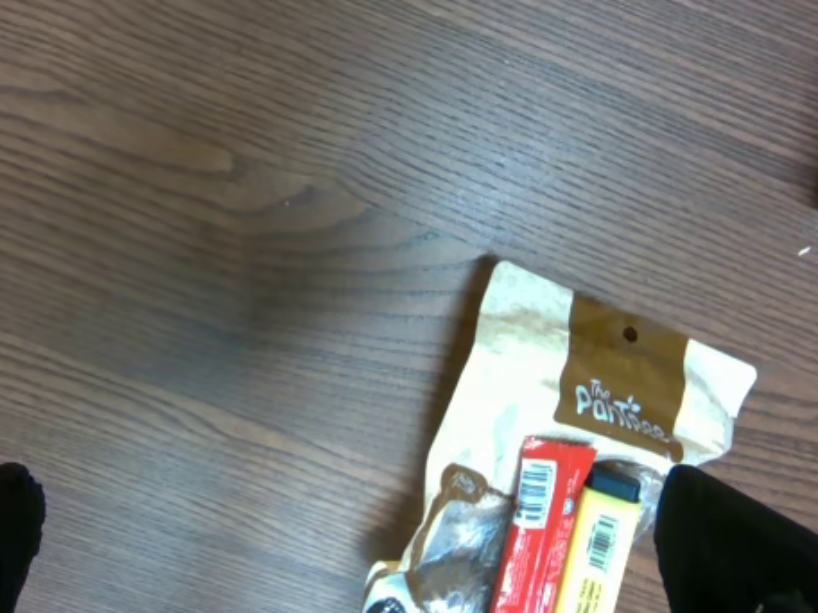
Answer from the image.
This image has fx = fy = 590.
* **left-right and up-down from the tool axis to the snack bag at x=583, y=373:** Right: 112 millimetres, down: 76 millimetres
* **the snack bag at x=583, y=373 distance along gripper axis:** 148 millimetres
